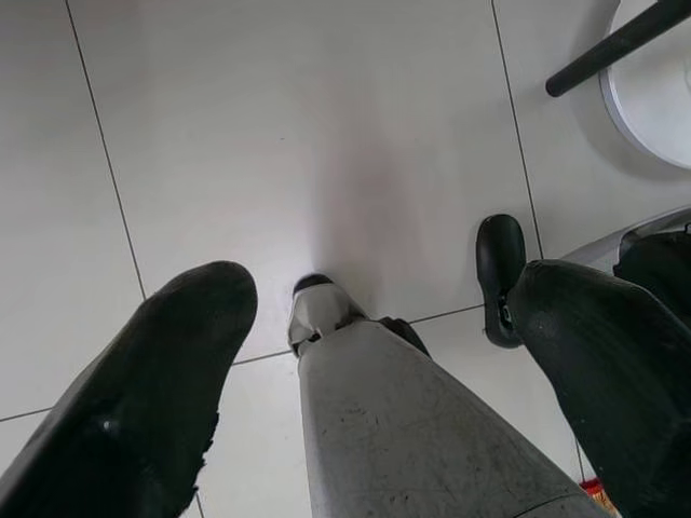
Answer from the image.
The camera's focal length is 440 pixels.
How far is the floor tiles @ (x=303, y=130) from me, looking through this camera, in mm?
611 mm.
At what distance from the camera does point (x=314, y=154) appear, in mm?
613 mm.
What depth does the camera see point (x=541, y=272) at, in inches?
3.6 in.
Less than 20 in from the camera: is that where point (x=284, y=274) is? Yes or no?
No.
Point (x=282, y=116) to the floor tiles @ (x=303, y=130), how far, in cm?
3.5 cm.
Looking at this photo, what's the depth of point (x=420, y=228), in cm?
62.8 cm.
